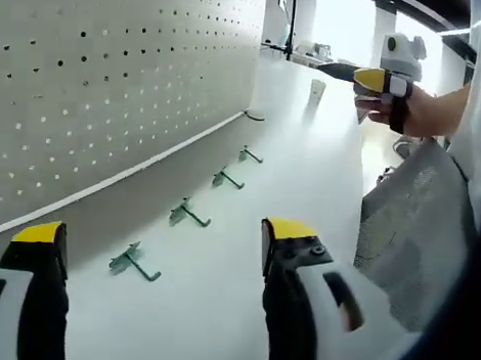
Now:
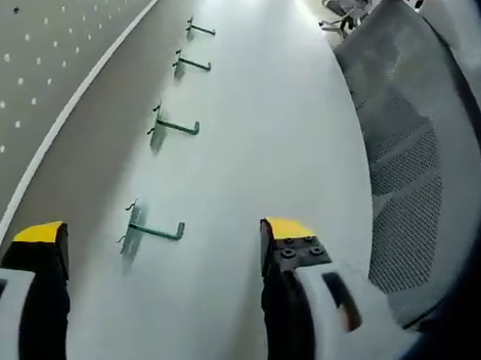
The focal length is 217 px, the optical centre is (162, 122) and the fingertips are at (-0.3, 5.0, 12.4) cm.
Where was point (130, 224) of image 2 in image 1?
[125, 253]
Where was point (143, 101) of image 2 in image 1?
[179, 191]
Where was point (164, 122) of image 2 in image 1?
[186, 209]
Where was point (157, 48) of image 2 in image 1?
[211, 158]
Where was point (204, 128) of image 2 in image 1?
[213, 225]
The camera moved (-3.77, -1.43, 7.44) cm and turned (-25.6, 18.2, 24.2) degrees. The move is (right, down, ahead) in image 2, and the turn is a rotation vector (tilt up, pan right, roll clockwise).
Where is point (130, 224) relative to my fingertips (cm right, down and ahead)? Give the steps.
In image 1: (125, 253)
Lens distortion: too large to triangulate
Estimated depth: about 15.0 cm
Right of the camera: about -2.4 cm
Down from the camera: about 7.7 cm
Offset = (right, down, depth) - fingertips = (-2.4, 7.7, 15.0) - (-0.3, 5.0, 12.4) = (-2.1, 2.7, 2.6) cm
Is that point where the fingertips would close? no
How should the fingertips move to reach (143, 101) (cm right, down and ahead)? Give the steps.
In image 1: (179, 191)
Lens distortion: too large to triangulate
Estimated depth: about 22.8 cm
Right of the camera = (x - centre x) * depth / focal length = (143 - 162) * 22.8 / 217 = -2.0 cm
Down from the camera = (y - centre y) * depth / focal length = (101 - 122) * 22.8 / 217 = -2.2 cm
Offset = (right, down, depth) - fingertips = (-2.0, -2.2, 22.8) - (-0.3, 5.0, 12.4) = (-1.7, -7.2, 10.4) cm
Is that point where the fingertips would close? no
